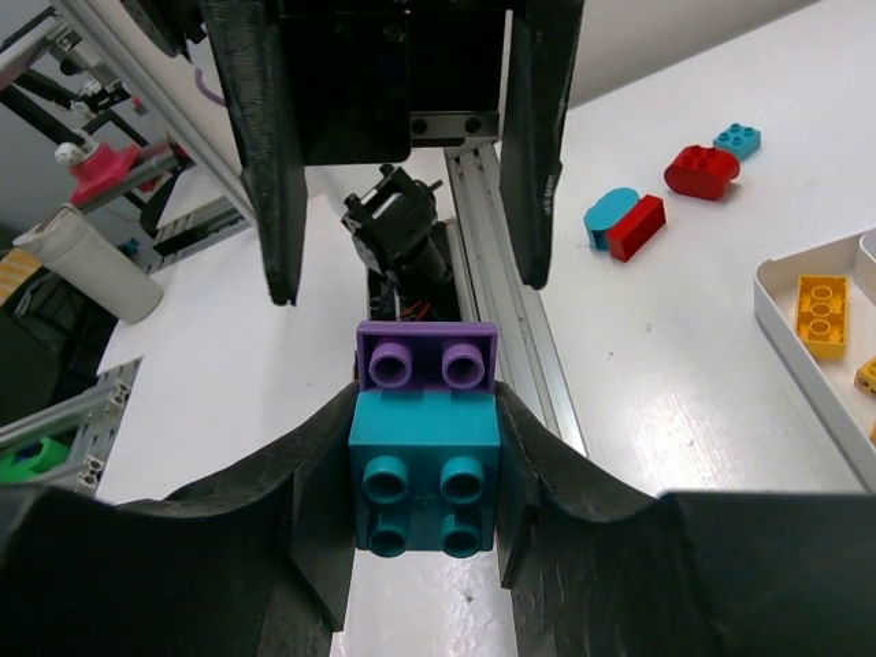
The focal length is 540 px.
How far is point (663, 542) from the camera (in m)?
0.035
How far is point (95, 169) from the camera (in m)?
1.288
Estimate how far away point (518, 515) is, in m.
0.079
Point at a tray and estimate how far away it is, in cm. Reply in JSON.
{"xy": [846, 411], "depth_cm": 33.4}
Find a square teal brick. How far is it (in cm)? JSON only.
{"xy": [424, 448], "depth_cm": 10.8}
